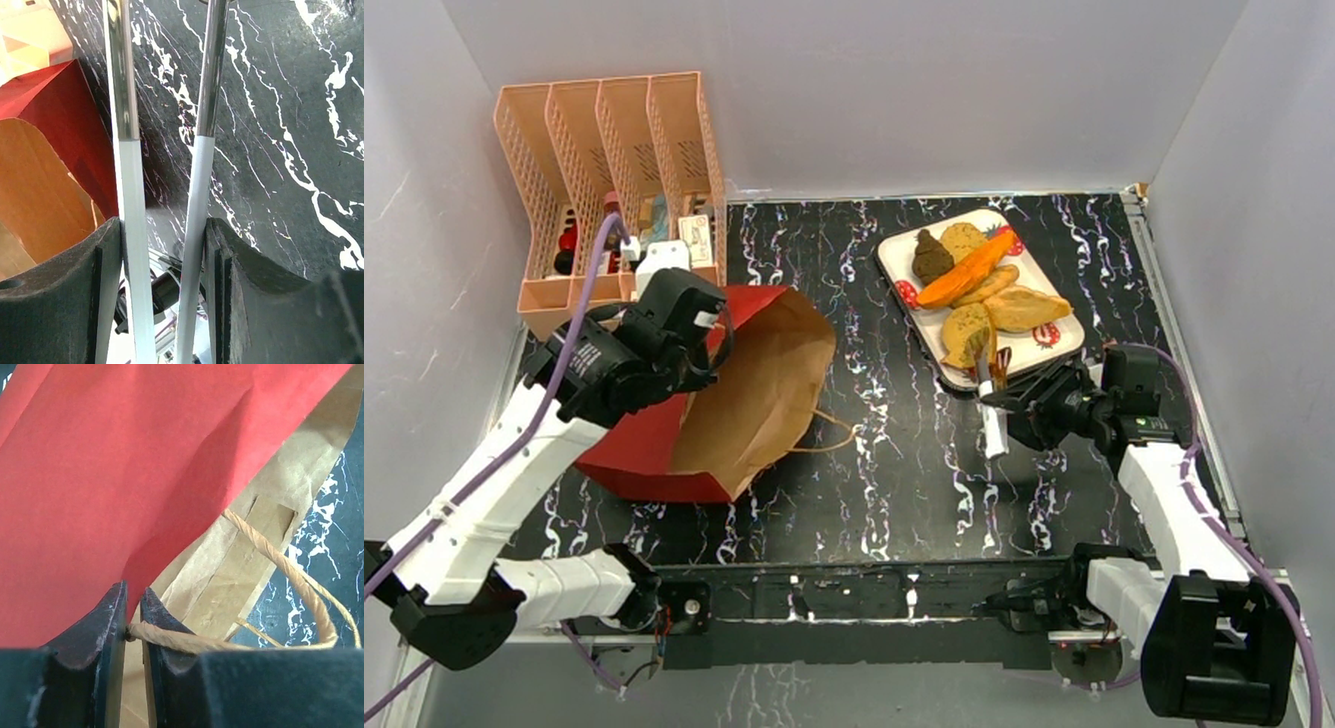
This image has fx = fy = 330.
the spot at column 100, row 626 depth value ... 91 mm
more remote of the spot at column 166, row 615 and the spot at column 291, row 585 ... the spot at column 291, row 585
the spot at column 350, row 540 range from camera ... 445 mm
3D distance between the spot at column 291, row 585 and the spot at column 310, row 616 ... 49 mm
